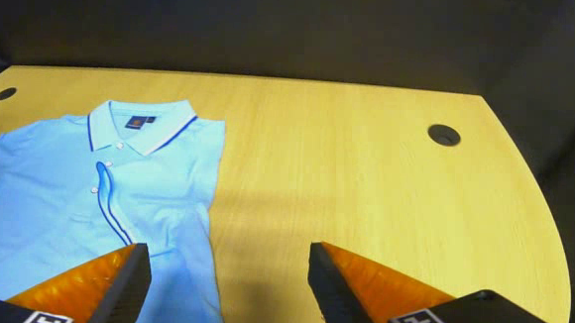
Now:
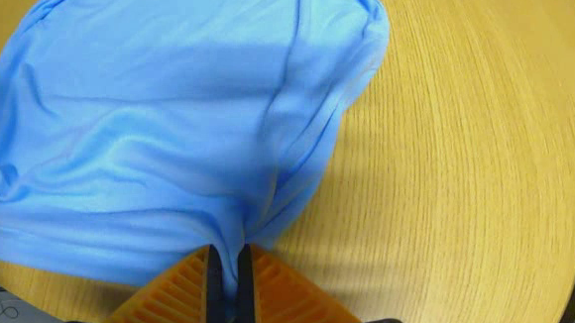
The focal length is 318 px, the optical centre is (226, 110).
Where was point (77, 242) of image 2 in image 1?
out of view
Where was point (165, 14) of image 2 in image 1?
hidden
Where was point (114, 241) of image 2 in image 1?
out of view
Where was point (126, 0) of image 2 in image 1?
[14, 264]
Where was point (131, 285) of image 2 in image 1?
out of view
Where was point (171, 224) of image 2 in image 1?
out of view
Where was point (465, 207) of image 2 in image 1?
out of view
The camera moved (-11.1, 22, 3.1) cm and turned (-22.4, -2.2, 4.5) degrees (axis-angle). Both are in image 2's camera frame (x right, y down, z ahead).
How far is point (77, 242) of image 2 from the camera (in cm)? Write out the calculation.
Match in image 1: out of view, so can't triangulate
Depth by eye ≈ 15.7 cm
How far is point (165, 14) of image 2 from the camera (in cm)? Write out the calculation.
Match in image 1: hidden, so can't triangulate
Depth by eye ≈ 26.5 cm
